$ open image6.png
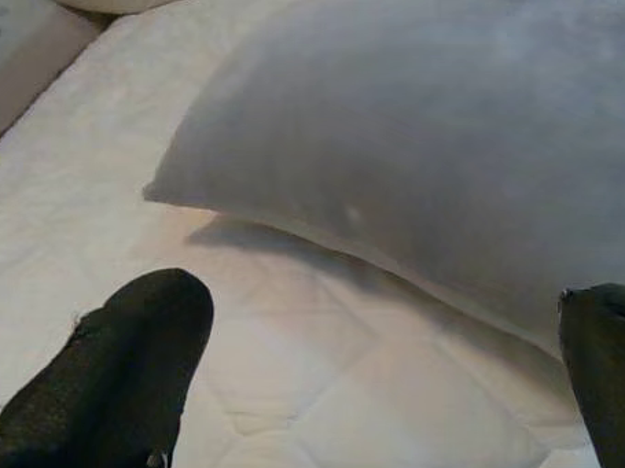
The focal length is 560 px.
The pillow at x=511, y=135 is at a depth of 250 mm.
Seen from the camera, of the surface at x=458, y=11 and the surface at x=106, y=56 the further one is the surface at x=106, y=56.
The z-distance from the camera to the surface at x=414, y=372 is 340 mm.
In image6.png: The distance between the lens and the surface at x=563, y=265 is 226 mm.
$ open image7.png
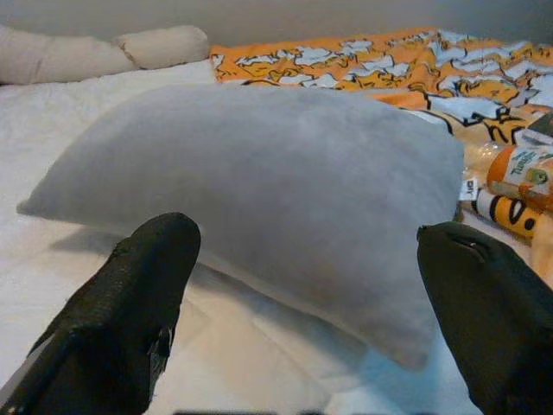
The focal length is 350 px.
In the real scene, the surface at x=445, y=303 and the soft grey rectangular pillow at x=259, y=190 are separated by 185 mm, point to point.
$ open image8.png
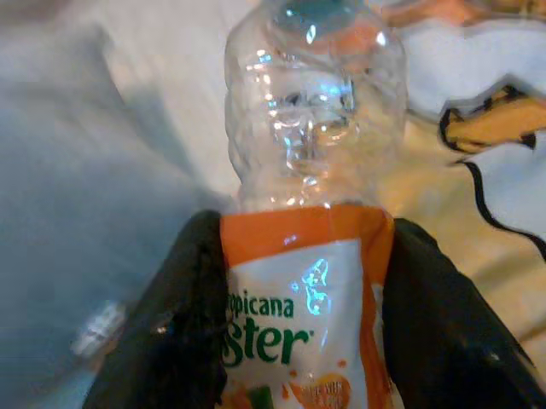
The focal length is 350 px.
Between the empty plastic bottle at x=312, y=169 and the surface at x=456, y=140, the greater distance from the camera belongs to the surface at x=456, y=140.
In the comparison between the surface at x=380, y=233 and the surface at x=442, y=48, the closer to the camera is the surface at x=380, y=233.
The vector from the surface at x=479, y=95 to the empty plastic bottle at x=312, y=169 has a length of 206 mm.
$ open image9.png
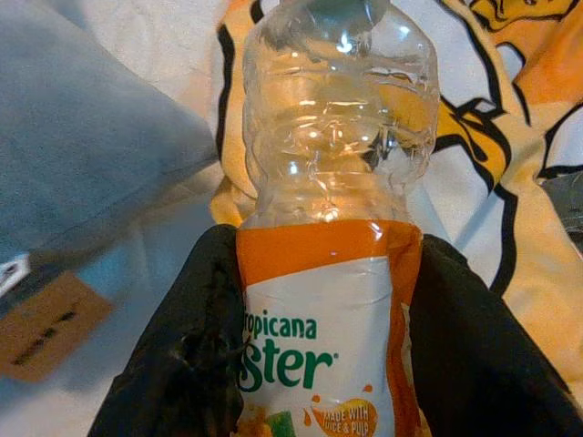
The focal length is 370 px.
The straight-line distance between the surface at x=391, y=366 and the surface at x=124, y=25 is 355 mm.
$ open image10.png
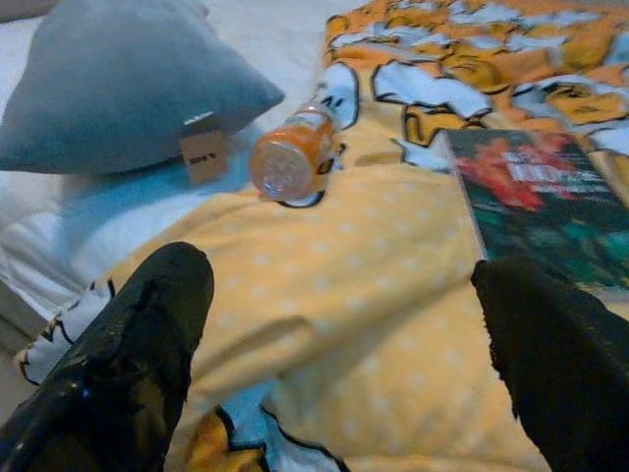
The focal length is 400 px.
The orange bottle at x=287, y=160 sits 316 mm from the camera.
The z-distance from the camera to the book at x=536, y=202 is 342 mm.
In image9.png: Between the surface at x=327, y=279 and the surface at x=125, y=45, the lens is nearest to the surface at x=327, y=279.
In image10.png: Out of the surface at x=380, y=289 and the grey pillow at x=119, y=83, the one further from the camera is the grey pillow at x=119, y=83.
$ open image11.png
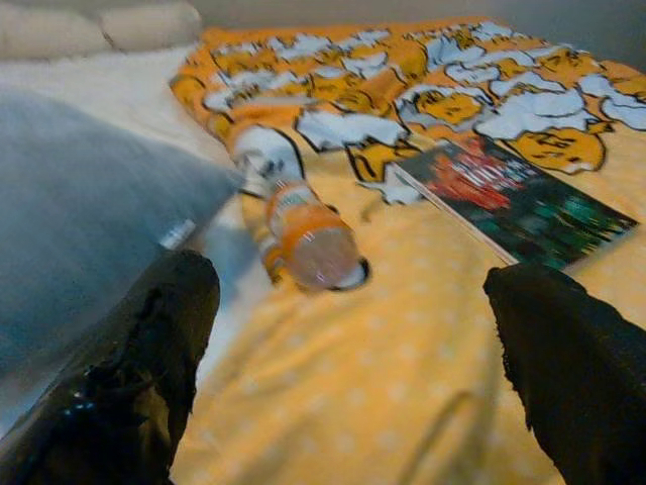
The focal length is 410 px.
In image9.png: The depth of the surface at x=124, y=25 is 320 mm.
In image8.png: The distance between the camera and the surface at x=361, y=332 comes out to 73 mm.
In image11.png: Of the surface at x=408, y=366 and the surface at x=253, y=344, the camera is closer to the surface at x=408, y=366.
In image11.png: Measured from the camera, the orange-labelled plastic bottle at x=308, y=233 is 302 mm away.
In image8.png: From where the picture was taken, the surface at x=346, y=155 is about 85 mm away.
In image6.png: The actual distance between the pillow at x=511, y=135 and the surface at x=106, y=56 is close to 989 mm.
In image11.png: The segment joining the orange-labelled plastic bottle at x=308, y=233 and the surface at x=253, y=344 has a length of 91 mm.
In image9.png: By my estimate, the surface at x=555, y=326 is 138 mm from the camera.
